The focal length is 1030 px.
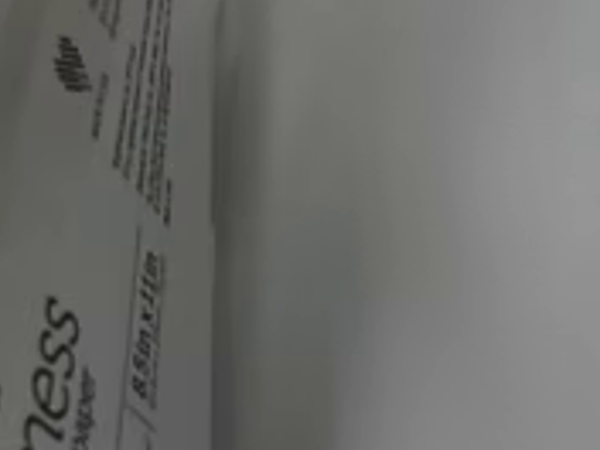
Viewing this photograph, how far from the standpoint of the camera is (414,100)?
0.19 meters

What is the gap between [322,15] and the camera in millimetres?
218

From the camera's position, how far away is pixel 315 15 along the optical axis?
219 mm

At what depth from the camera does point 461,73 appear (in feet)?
0.61

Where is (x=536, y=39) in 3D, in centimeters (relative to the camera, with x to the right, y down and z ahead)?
(4.1, -3.2, 18.5)

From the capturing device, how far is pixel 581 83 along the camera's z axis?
0.575 ft

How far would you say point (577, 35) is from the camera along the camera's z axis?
0.18m

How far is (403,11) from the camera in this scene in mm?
204

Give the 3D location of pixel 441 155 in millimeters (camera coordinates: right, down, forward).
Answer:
(24, -12, 177)

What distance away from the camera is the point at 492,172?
0.560 ft

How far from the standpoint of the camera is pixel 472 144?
175 millimetres
